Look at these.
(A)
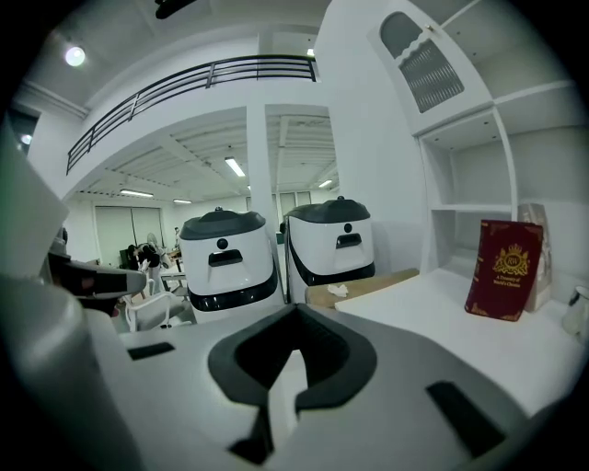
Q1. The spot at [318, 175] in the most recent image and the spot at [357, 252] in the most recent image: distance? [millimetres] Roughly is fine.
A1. 4127 mm.

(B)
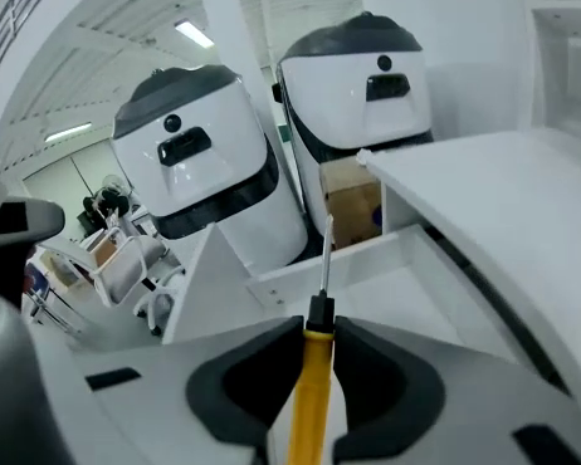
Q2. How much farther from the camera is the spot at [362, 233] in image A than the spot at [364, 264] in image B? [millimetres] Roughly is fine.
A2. 495 mm.

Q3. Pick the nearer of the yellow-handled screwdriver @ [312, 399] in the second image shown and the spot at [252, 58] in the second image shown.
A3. The yellow-handled screwdriver @ [312, 399] in the second image shown.

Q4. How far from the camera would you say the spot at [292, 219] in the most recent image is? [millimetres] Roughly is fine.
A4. 844 mm.

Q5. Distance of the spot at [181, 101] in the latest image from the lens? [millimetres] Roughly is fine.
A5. 471 mm.

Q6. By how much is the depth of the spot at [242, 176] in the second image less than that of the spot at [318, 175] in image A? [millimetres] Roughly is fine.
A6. 3719 mm.

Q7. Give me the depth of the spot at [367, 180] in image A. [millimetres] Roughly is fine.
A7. 1037 mm.

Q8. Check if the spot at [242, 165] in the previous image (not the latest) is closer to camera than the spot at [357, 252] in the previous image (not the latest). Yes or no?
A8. No.

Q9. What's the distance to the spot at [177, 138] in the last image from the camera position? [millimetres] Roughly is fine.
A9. 520 mm.

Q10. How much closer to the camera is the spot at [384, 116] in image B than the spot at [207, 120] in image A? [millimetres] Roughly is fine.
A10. 758 mm.

